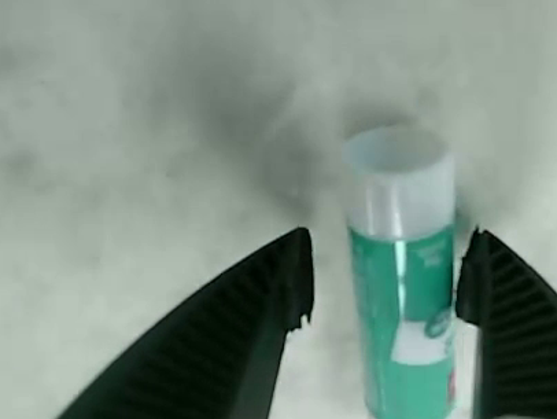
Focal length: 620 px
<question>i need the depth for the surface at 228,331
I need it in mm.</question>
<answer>107</answer>
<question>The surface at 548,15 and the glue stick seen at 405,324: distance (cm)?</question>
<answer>7.1</answer>
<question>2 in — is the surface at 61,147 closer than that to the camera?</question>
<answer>no</answer>
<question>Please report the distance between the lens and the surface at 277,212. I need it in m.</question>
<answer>0.143</answer>
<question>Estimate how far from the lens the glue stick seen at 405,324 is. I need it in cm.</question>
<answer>13.5</answer>
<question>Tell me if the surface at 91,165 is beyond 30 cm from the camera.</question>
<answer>no</answer>
